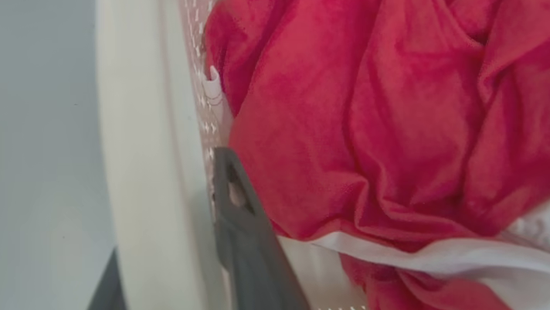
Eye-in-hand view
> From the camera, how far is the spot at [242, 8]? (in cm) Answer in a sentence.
From the lens, the spot at [242, 8] is about 15.4 centimetres away.
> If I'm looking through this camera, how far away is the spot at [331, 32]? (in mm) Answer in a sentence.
Relative to the camera, the spot at [331, 32] sits at a depth of 159 millimetres.
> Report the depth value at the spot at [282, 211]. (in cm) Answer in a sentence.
The camera sees the spot at [282, 211] at a depth of 15.7 centimetres.
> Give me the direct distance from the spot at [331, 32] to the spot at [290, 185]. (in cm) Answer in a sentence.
As the crow flies, the spot at [331, 32] to the spot at [290, 185] is 6.5 centimetres.
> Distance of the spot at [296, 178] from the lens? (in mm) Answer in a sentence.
In this image, the depth of the spot at [296, 178] is roughly 156 millimetres.
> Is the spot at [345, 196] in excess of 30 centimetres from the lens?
Nope
